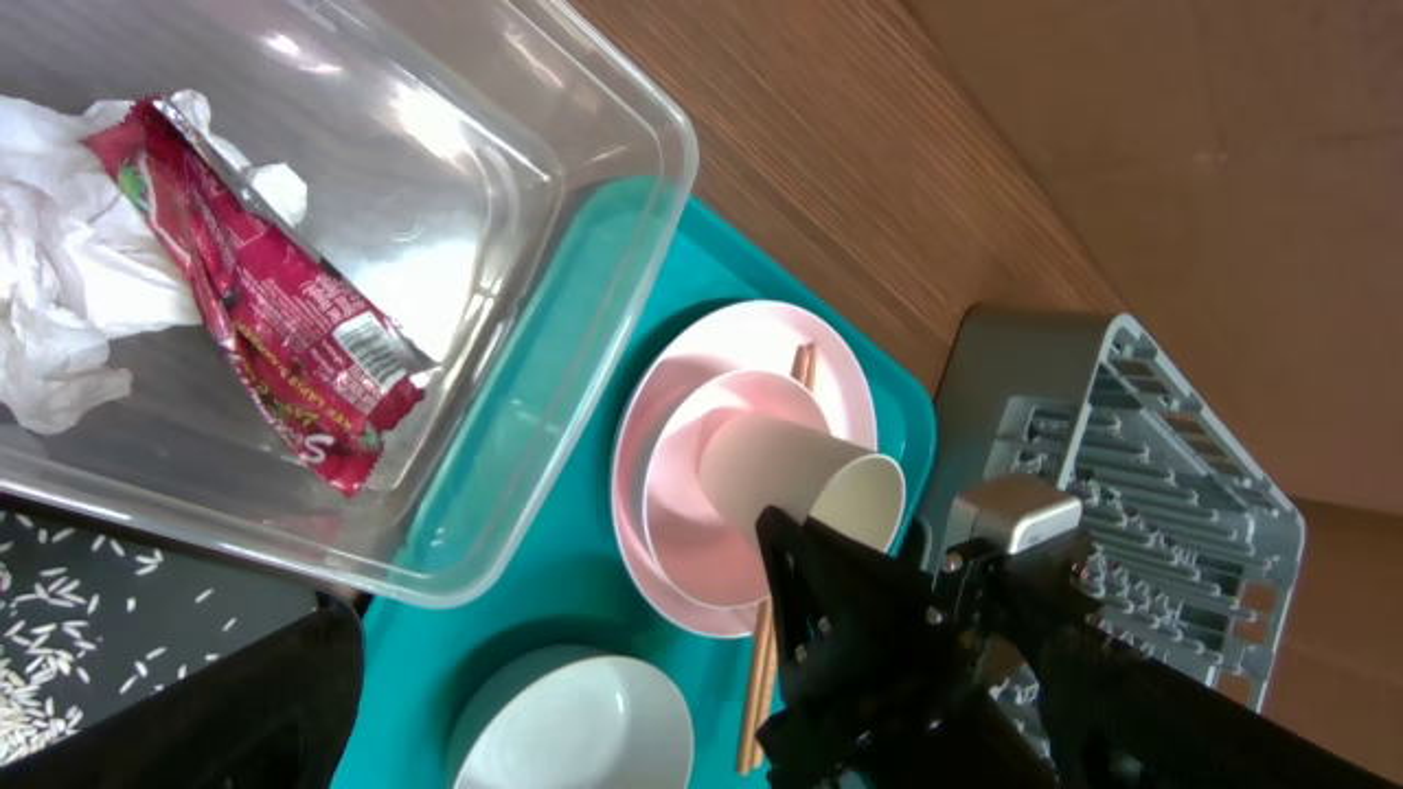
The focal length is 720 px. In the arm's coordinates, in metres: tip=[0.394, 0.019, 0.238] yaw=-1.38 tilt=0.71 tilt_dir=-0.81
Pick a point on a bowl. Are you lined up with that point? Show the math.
Bowl: at (577, 719)
Going straight down, the gripper lands at: (367, 434)
Gap right in the picture ≈ 0.096 m
Gap up in the picture ≈ -0.156 m
Picture right, in the arm's axes = (cos(yaw), sin(yaw)) = (cos(-1.38), sin(-1.38)) = (0.190, -0.982)
Picture up, in the arm's axes = (-sin(yaw), cos(yaw)) = (0.982, 0.190)
Move = gap right × picture right + gap up × picture up = 0.096 × (0.190, -0.982) + (-0.156) × (0.982, 0.190) = (-0.135, -0.124) m
New position = tip + move = (0.394, 0.019) + (-0.135, -0.124) = (0.259, -0.105) m
Length of the move = √((-0.135)² + (-0.124)²) = 0.183 m
Lined up (within 0.02 m)? 0.183 ≥ 0.02, so no
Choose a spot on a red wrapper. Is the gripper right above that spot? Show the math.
Red wrapper: at (314, 347)
Going straight down, the gripper lands at: (367, 434)
Gap right in the picture ≈ -0.016 m
Gap up in the picture ≈ 0.033 m
Picture right, in the arm's axes = (cos(yaw), sin(yaw)) = (cos(-1.38), sin(-1.38)) = (0.190, -0.982)
Picture up, in the arm's axes = (-sin(yaw), cos(yaw)) = (0.982, 0.190)
Move = gap right × picture right + gap up × picture up = -0.016 × (0.190, -0.982) + 0.033 × (0.982, 0.190) = (0.029, 0.022) m
New position = tip + move = (0.394, 0.019) + (0.029, 0.022) = (0.423, 0.041) m
Length of the move = √(0.029² + 0.022²) = 0.036 m
Lined up (within 0.02 m)? 0.036 ≥ 0.02, so no
